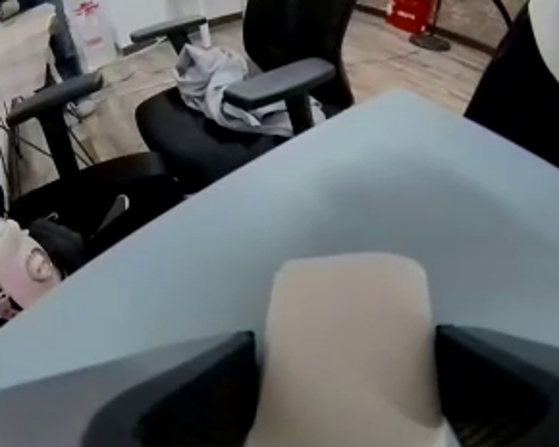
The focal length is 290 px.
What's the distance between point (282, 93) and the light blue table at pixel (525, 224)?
Approximately 17.5 in.
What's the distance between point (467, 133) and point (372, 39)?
Approximately 96.1 in.
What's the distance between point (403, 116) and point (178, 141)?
Approximately 24.8 in.
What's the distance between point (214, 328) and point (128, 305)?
Approximately 1.8 in.
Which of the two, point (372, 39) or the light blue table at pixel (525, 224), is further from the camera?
Point (372, 39).
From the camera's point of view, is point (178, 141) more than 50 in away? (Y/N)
N.
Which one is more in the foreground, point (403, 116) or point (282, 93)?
Point (403, 116).
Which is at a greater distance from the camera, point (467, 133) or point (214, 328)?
Point (467, 133).
